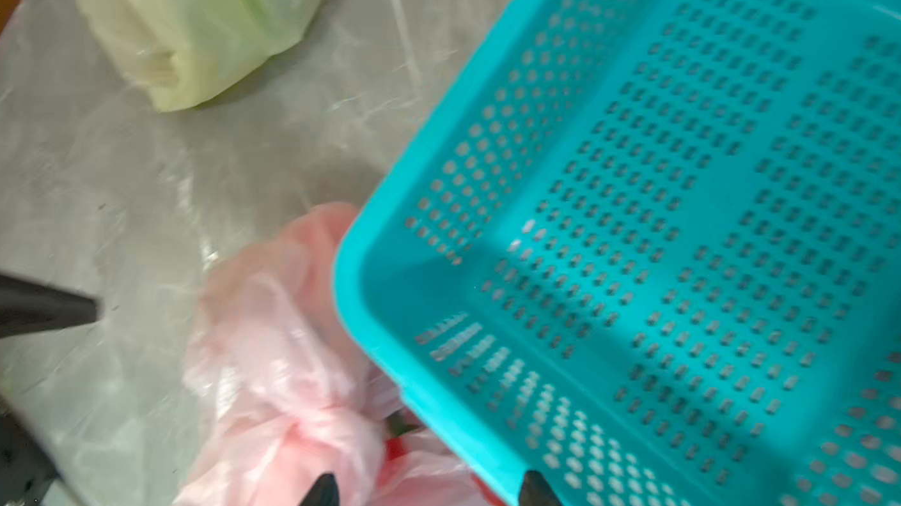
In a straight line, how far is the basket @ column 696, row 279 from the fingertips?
0.229 metres
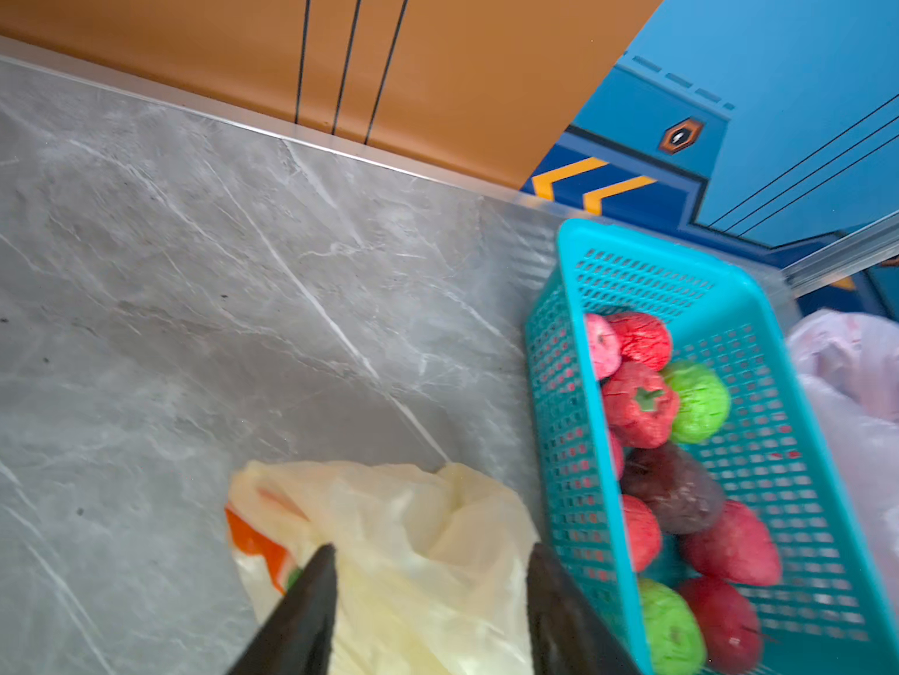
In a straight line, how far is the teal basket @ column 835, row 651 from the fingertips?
0.423 metres
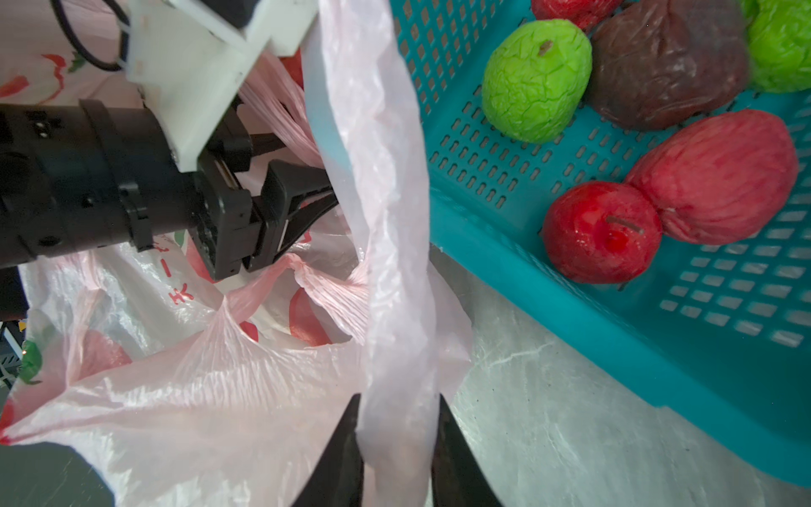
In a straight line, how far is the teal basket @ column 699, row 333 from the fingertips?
0.182 metres
